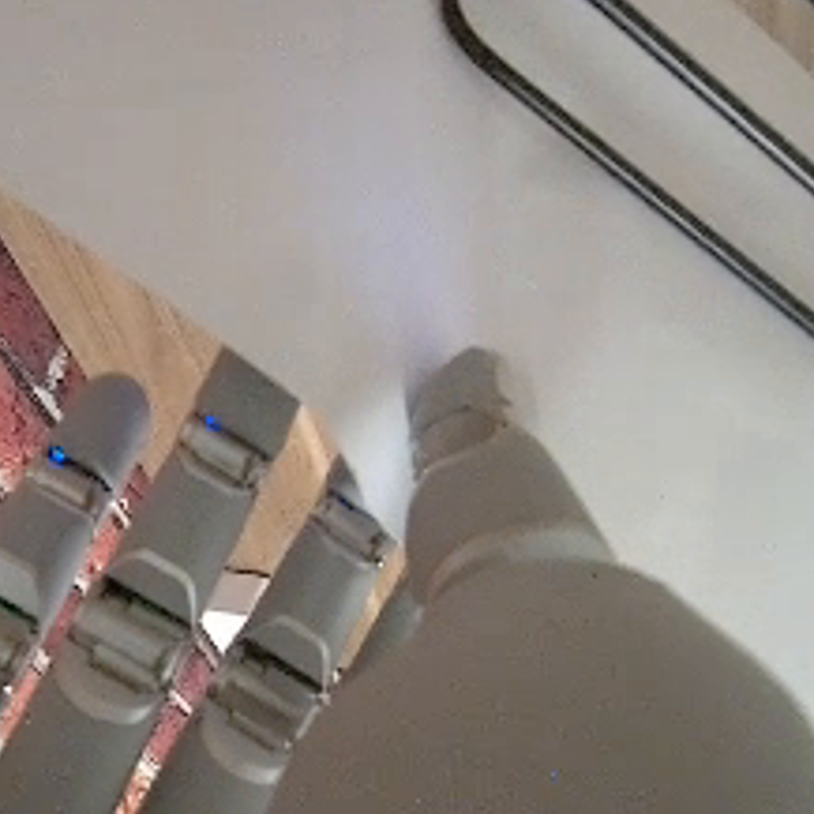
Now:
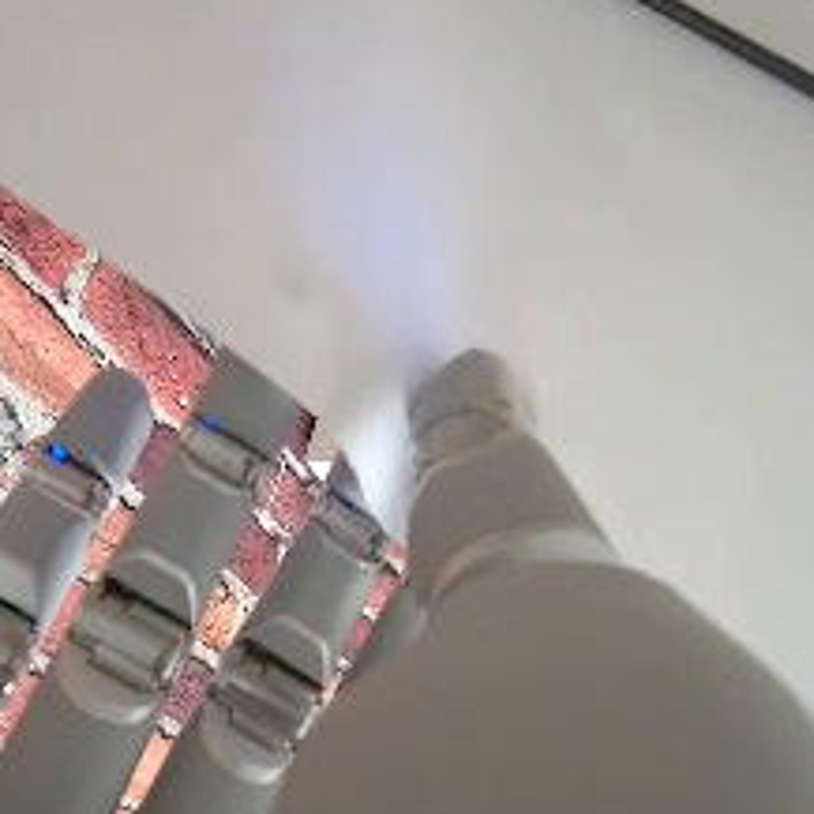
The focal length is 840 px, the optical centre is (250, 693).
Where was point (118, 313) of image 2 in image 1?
[4, 427]
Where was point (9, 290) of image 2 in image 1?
out of view
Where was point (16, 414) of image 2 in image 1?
out of view
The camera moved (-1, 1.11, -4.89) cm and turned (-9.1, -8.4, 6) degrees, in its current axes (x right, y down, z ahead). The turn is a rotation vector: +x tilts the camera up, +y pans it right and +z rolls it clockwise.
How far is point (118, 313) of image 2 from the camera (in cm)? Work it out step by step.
In image 1: (4, 427)
Lens distortion: small, but non-square pixels can throw off triangulation
Depth ≈ 60.3 cm
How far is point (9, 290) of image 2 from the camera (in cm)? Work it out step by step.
In image 1: out of view, so can't triangulate
Depth ≈ 52.9 cm
